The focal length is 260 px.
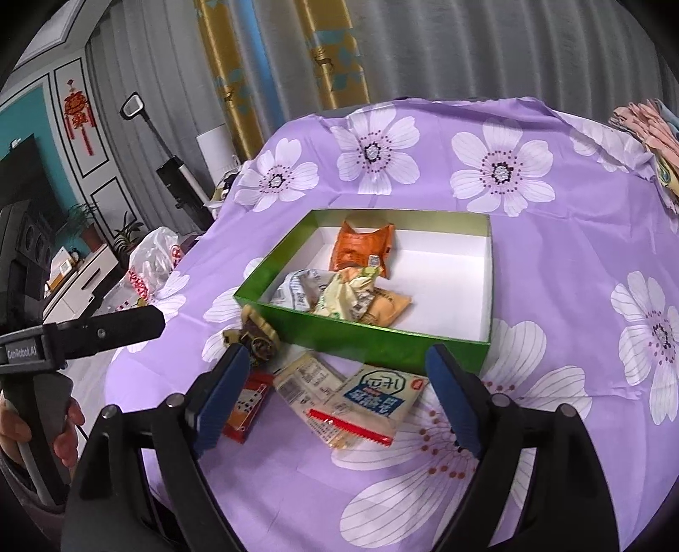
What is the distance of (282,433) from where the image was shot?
0.211m

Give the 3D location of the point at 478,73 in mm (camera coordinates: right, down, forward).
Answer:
(483, -713, 603)

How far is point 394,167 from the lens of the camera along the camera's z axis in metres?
0.549

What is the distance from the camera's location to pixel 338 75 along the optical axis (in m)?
0.776

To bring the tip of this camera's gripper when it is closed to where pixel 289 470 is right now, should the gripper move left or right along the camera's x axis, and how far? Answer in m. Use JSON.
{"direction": "left", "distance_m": 0.046}

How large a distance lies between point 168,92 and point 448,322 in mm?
1750

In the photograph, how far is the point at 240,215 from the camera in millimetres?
612

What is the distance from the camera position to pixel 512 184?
1.382 ft

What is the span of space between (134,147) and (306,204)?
1.852 m

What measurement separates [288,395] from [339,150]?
548 mm

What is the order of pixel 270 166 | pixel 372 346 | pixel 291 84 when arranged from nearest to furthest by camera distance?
pixel 372 346, pixel 270 166, pixel 291 84

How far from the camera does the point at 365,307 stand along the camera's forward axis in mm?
262

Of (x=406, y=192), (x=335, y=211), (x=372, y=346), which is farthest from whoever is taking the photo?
(x=406, y=192)

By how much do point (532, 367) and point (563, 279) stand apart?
14.8 cm

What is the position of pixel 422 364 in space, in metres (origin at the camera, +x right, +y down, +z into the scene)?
(0.072, 0.077, 0.213)

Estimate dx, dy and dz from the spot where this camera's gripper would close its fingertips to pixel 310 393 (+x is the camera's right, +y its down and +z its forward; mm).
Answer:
(-30, 72, 97)

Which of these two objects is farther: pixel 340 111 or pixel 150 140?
pixel 150 140

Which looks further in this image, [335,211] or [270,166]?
[270,166]

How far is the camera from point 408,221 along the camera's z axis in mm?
344

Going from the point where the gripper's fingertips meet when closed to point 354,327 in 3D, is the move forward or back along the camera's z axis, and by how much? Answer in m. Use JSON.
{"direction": "forward", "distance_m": 0.085}

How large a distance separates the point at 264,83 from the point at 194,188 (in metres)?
0.688

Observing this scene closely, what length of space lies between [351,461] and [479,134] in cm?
59.0

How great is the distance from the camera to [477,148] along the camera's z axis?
0.443 m

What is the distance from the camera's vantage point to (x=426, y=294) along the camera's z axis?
0.307 m

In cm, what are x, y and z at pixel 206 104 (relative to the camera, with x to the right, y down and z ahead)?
(-71.4, -91.8, 102.1)

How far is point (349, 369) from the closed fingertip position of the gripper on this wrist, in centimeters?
13.9

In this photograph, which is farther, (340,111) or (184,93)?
(184,93)
